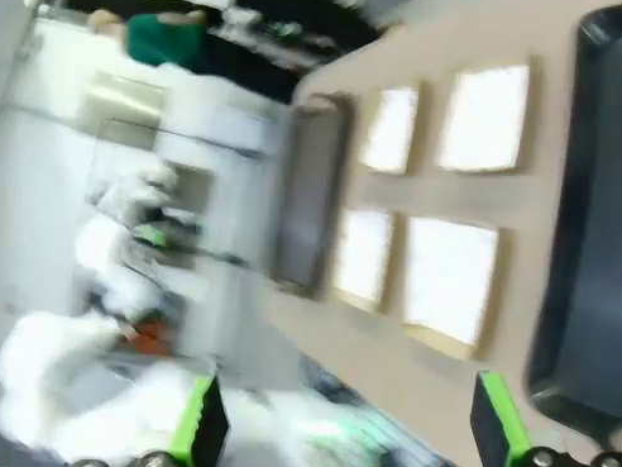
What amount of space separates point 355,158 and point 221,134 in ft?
11.539

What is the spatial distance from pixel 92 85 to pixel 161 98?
2.094 ft

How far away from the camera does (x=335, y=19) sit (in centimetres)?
217.9

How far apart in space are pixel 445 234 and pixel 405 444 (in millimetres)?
426

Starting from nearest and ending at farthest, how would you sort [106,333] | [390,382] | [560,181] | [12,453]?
[560,181] → [390,382] → [106,333] → [12,453]

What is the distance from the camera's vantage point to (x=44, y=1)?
331.7 cm

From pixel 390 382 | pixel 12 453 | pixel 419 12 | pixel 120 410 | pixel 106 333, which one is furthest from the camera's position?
pixel 12 453

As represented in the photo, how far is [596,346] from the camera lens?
32.6cm

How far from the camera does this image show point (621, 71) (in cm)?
34.2

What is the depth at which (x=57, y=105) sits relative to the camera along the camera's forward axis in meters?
3.485

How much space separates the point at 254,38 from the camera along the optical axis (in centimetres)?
286.2

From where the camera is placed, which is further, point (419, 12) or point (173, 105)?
point (173, 105)

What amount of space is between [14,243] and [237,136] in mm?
2247

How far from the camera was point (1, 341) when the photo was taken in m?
3.414

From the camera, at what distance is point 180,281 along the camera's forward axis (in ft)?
13.346

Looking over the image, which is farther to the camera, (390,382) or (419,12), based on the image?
(419,12)

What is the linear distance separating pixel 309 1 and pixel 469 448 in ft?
7.197

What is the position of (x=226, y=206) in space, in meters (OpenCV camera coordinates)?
(-0.777, -0.248, 4.192)

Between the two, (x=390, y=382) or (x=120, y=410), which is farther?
(x=120, y=410)

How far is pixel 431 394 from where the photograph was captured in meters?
0.510

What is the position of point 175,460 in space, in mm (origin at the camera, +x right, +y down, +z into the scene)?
(-32, 52, 94)

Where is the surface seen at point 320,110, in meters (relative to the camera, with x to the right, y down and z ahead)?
(0.018, -0.260, 0.951)

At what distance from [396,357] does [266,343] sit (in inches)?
110.78
